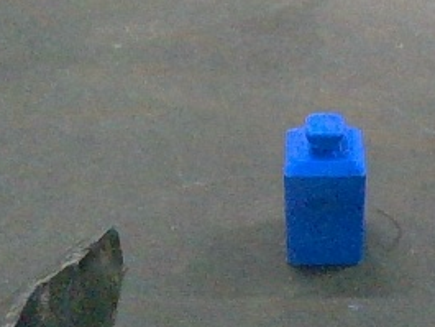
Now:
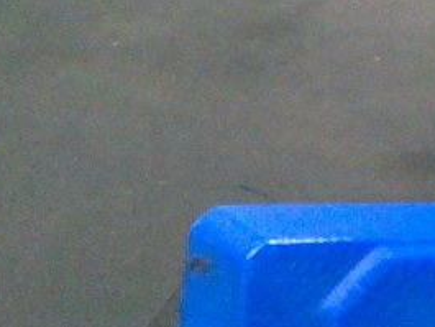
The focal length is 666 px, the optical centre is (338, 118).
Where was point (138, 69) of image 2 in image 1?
[146, 70]
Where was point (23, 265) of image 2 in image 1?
hidden
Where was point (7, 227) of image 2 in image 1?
[30, 242]
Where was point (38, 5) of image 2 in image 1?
[23, 13]
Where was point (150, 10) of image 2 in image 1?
[146, 12]
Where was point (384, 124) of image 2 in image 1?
[425, 108]
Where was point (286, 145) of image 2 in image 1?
hidden
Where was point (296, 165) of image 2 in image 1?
hidden
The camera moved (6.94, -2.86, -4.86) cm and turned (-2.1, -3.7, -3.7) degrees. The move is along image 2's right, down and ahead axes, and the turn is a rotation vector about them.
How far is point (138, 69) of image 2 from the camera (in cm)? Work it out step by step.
Match in image 1: (146, 70)
Lens distortion: small
Without the rotation = (146, 70) rotated by (2.1, 3.7, 3.7) degrees = (195, 36)
Disparity in x = 195 − 138 = 57 px
Pixels from centre = 195 − 338 = -143 px
Depth = (focal length × move right − pixels from centre × move ahead) / disparity = (666 × 6.94 − (-143) × (-4.86)) / 57 = (4622.04 − 694.98) / 57 = 3927.06 / 57 = 68.9 cm
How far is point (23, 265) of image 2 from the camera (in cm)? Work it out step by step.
Match in image 1: hidden, so can't triangulate
Depth by eye ≈ 45.0 cm
